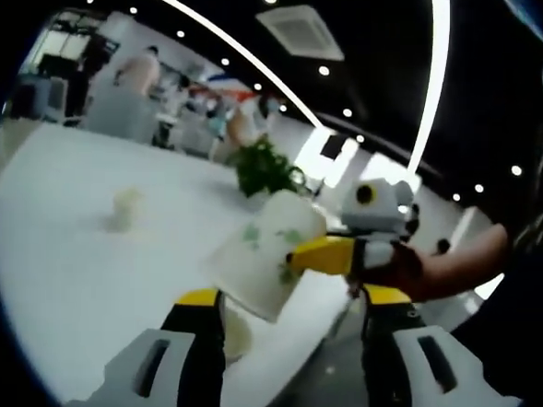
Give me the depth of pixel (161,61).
Approximately 10.3 feet.

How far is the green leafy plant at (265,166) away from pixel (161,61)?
That's roughly 15.4 feet.

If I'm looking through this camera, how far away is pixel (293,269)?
The depth is 0.4 feet.

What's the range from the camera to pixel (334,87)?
I'd say 10.8 feet.

